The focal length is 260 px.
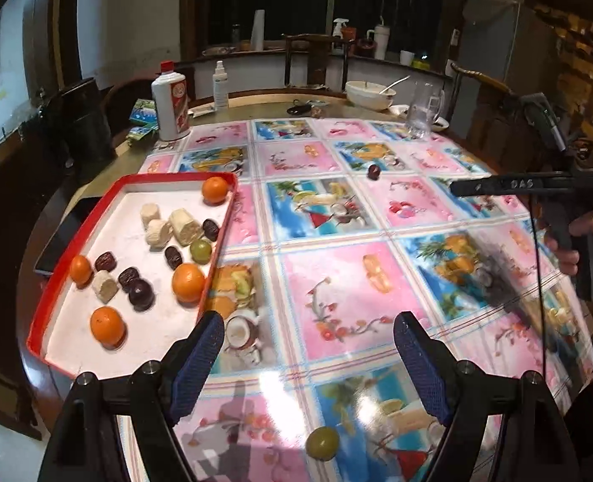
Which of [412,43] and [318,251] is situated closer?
[318,251]

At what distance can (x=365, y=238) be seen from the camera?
30.8cm

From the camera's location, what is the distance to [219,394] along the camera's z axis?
175 millimetres

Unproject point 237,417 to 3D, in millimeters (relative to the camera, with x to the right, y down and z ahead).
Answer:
(-47, 136, 163)

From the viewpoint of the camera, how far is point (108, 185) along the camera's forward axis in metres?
0.390

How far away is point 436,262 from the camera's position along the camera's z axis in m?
0.285

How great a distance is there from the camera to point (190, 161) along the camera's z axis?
17.10 inches

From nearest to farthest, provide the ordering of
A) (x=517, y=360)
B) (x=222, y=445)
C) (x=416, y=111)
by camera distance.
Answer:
(x=222, y=445) < (x=517, y=360) < (x=416, y=111)

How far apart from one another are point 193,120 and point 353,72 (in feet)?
4.193

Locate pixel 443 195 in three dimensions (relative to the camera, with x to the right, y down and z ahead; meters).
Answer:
(0.254, -0.080, 0.393)

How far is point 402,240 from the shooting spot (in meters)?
0.309

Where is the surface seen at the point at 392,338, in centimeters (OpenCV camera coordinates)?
(8.8, 9.0, 21.6)

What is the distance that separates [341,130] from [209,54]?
1282mm

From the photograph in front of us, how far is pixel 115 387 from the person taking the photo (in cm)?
6.1

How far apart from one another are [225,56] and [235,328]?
162.4 centimetres

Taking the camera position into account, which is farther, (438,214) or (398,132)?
(398,132)

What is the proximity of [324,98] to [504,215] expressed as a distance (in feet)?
2.434

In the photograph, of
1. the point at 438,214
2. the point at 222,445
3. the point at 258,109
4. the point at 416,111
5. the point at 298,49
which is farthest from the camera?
the point at 298,49

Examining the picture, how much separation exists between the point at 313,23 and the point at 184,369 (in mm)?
1814

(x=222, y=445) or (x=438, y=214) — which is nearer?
(x=222, y=445)

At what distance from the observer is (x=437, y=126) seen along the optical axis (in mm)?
693

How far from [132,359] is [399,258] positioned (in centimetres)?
30.2

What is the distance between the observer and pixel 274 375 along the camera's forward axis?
0.626 ft
